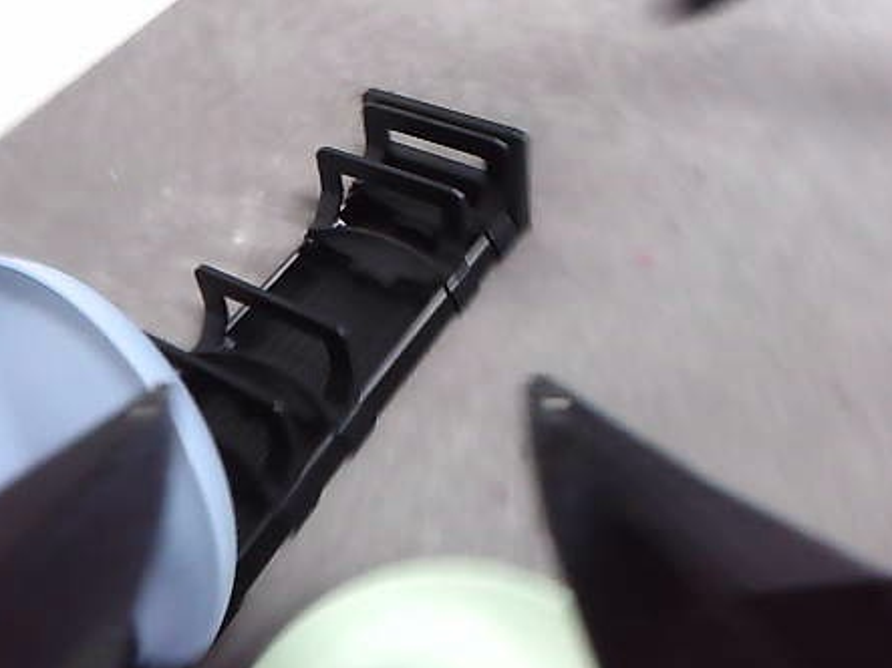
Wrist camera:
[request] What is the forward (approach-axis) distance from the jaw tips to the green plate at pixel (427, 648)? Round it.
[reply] 20 cm.
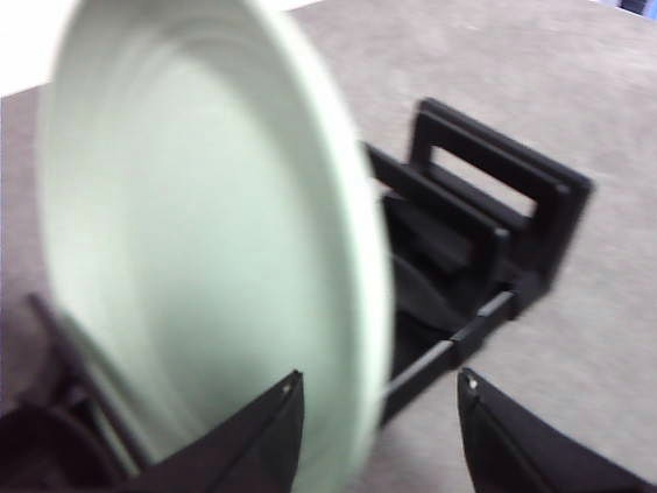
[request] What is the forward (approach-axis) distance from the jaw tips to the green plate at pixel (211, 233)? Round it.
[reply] 6 cm.
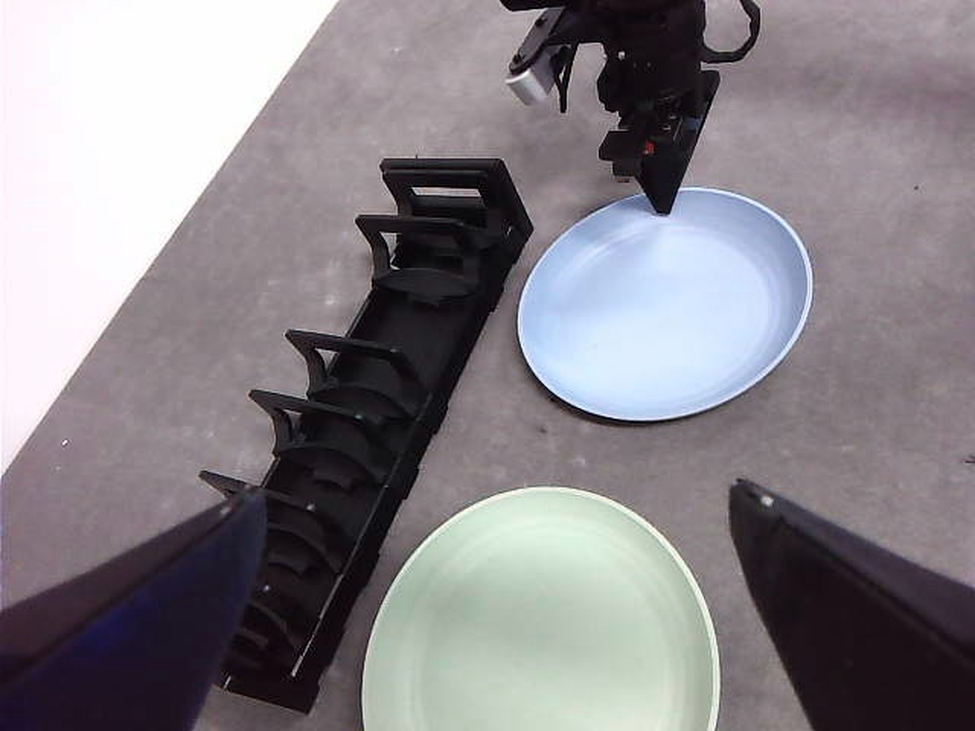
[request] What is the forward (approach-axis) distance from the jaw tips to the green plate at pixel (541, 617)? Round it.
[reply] 21 cm.
